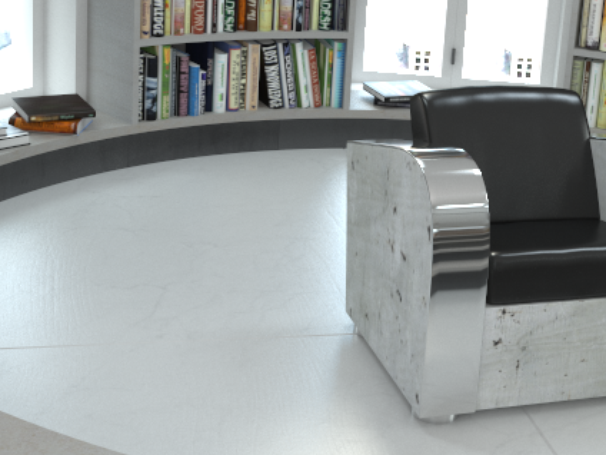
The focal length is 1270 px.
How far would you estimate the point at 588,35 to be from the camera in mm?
5188

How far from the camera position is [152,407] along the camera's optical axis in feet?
10.7

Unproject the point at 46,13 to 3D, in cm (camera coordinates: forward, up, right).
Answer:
(518, 87, -104)

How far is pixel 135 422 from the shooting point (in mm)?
3188

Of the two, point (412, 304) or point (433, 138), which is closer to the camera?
point (412, 304)

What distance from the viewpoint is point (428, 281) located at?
3078 mm

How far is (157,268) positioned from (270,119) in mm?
1376

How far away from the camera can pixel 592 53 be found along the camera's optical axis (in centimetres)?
519

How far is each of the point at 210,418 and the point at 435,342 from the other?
0.59 metres

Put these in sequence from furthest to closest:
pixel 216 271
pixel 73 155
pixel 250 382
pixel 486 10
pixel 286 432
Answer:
pixel 486 10 → pixel 73 155 → pixel 216 271 → pixel 250 382 → pixel 286 432

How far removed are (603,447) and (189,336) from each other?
1.20 meters

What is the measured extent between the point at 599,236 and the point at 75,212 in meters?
2.00

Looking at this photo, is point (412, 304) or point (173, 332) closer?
point (412, 304)

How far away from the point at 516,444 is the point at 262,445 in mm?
624

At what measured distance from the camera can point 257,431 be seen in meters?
3.17

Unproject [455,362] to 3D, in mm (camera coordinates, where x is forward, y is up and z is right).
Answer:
(3155, -333, 377)

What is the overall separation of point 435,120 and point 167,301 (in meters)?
0.99

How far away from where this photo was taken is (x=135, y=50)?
490cm

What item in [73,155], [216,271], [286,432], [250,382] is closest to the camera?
[286,432]

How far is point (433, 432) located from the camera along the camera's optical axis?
3193 mm

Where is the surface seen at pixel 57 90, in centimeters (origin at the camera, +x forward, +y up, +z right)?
(525, 56, -100)

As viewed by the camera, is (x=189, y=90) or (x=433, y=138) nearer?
(x=433, y=138)

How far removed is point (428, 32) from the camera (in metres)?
30.9
